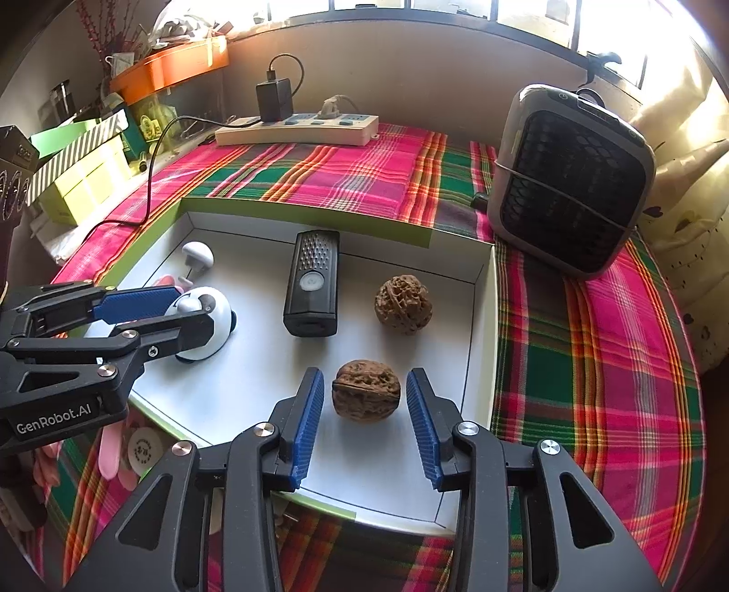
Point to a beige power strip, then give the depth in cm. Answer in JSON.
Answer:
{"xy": [299, 129], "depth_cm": 31.4}

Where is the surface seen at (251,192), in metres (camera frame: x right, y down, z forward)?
(-0.109, -0.111, 0.245)

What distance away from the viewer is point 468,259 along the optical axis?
0.157 m

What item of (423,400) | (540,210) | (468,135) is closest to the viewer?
(423,400)

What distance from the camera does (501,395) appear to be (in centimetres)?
13.0

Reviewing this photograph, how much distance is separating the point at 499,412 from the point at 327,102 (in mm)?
409

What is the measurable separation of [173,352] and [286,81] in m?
0.399

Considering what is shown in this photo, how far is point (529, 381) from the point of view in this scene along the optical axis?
13.4 centimetres

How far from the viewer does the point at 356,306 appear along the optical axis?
162mm

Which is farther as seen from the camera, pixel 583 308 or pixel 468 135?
pixel 468 135

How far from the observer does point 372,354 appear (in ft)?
0.471

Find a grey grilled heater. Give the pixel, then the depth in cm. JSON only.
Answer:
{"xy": [570, 182], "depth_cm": 13.2}

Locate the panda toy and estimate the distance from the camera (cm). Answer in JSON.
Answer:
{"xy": [219, 325], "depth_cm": 14.0}

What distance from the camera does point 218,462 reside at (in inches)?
2.48

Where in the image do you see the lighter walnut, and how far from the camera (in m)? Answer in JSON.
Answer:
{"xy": [403, 305], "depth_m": 0.134}

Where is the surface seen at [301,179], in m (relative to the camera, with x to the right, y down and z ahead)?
(-0.060, -0.126, 0.254)

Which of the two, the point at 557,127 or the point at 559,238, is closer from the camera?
the point at 557,127

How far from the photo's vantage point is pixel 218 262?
0.185 meters

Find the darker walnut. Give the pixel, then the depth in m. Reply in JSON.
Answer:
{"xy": [366, 397], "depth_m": 0.109}

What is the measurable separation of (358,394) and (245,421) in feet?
0.198

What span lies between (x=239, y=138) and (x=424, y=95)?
0.304 metres

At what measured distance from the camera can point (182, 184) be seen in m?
0.277
